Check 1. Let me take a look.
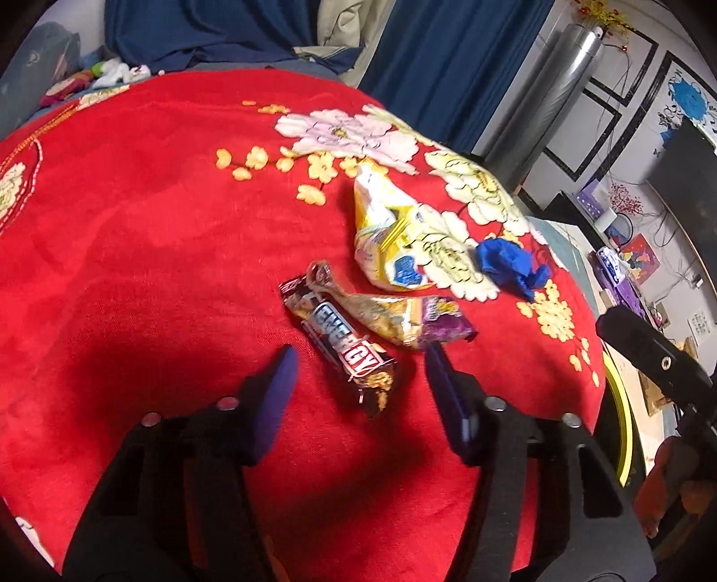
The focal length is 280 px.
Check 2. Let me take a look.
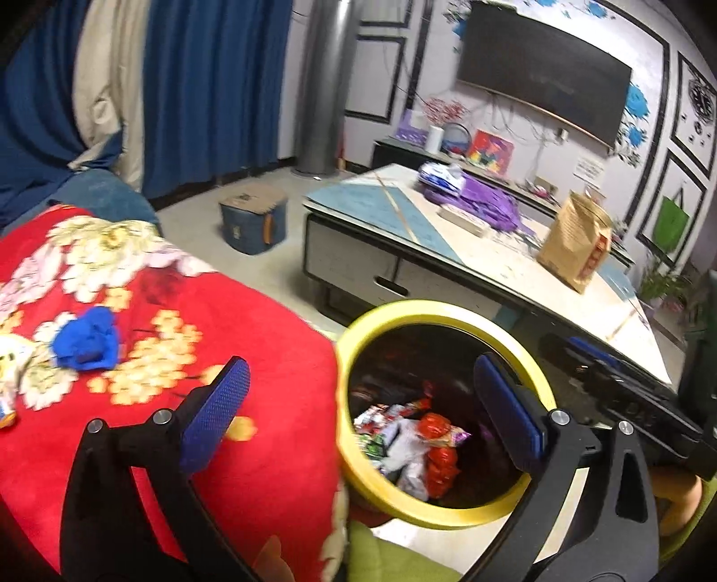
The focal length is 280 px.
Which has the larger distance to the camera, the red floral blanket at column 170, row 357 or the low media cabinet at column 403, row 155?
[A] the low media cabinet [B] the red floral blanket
[A]
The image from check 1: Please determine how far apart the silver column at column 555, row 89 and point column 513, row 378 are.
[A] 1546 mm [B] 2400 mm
[B]
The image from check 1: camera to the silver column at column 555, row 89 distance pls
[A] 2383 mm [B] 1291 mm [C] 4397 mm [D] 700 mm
[B]
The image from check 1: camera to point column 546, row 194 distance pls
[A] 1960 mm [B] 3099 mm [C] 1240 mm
[A]
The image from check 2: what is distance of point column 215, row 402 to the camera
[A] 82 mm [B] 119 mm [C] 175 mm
[A]
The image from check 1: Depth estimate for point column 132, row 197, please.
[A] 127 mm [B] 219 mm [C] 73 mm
[A]
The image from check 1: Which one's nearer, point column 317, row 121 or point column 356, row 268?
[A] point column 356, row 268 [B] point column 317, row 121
[A]
